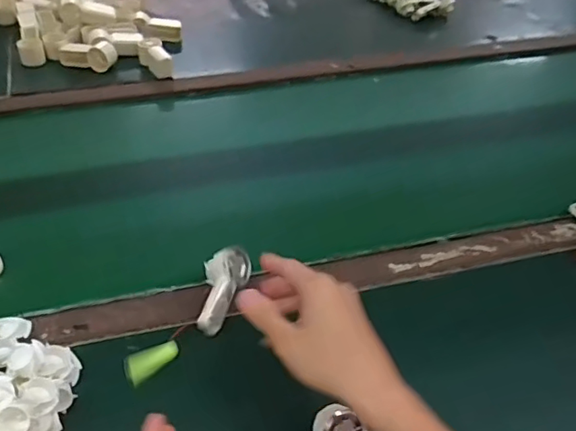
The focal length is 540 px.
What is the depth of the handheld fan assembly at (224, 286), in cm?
53.6
